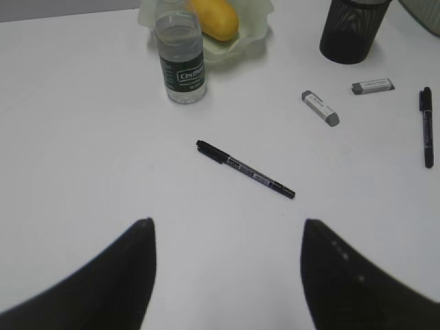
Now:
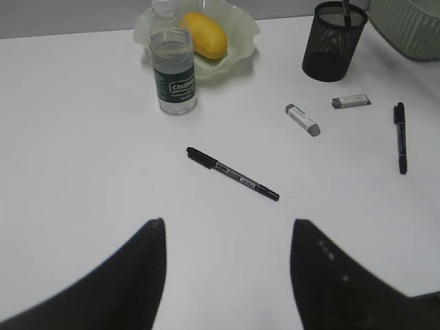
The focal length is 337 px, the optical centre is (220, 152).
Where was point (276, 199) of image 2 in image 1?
[292, 197]
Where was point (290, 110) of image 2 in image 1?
[307, 97]
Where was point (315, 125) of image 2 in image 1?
[334, 114]
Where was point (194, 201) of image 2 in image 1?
[204, 199]
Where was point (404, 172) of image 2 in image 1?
[430, 166]
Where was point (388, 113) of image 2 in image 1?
[413, 99]
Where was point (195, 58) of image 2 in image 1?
[204, 41]
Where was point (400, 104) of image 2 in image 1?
[426, 88]
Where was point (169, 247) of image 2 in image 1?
[179, 249]
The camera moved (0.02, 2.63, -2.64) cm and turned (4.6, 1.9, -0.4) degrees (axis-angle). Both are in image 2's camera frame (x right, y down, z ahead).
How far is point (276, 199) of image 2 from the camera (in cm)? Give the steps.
Match in image 1: (292, 197)
Lens distortion: small
With the camera's turn undone = (292, 197) rotated by (-4.6, -1.9, 0.4) degrees = (281, 225)
Parallax in y = 225 - 199 = 26 px
Pixels from centre = 225 - 152 = 73 px
Depth = (focal length × move down - pixels from centre × move ahead) / parallax = (337 × 2.63 - 73 × (-2.64)) / 26 = (886.31 - (-192.72)) / 26 = 1079.03 / 26 = 41.5 cm
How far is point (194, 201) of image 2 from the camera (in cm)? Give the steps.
Match in image 1: (204, 199)
Lens distortion: small
With the camera's turn undone = (204, 199) rotated by (-4.6, -1.9, 0.4) degrees = (192, 227)
Parallax in y = 227 - 201 = 26 px
Pixels from centre = 227 - 152 = 75 px
Depth = (focal length × move down - pixels from centre × move ahead) / parallax = (337 × 2.63 - 75 × (-2.64)) / 26 = (886.31 - (-198)) / 26 = 1084.31 / 26 = 41.7 cm
